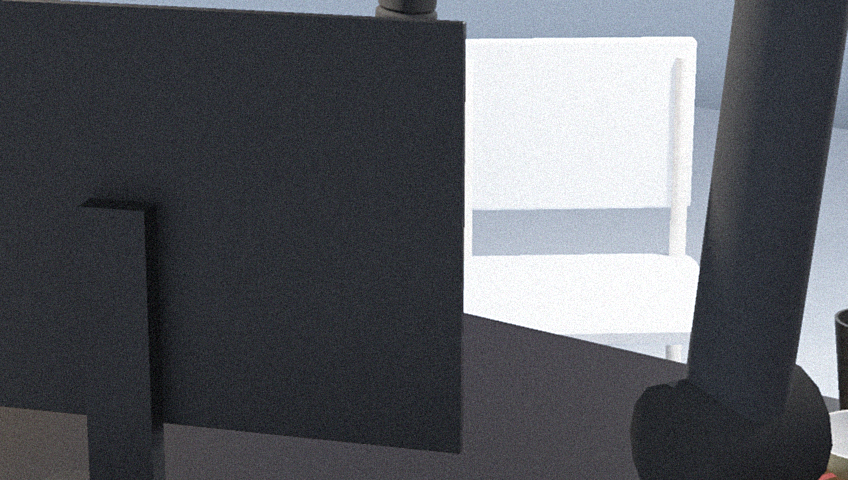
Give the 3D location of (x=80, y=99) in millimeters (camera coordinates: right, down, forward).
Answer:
(-266, -109, 1650)

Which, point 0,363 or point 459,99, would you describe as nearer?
point 459,99

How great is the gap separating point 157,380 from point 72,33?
0.280m

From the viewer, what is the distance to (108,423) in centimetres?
169.1

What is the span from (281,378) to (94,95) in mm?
263

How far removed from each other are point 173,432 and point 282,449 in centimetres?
11.0

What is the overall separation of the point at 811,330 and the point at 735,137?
11.297 ft

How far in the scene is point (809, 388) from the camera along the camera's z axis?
156.2 cm

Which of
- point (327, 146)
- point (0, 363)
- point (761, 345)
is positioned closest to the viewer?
point (761, 345)

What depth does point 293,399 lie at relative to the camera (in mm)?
1672

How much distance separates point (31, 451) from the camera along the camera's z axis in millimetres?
1908

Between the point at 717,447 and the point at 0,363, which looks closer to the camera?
the point at 717,447

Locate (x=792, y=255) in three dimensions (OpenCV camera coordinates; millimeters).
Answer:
(256, 11, 1482)

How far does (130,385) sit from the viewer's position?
1.677m

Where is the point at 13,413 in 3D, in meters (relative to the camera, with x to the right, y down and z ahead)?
(-0.384, 0.162, 1.998)

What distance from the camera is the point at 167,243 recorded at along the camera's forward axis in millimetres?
1664

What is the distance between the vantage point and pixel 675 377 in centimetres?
209.7

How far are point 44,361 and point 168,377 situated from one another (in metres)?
0.107

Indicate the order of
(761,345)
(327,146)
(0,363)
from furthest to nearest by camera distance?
(0,363)
(327,146)
(761,345)

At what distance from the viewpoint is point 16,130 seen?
167.2cm

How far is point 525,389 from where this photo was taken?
6.770 feet

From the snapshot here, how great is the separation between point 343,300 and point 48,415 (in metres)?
0.473

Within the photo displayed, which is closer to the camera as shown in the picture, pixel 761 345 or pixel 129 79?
pixel 761 345
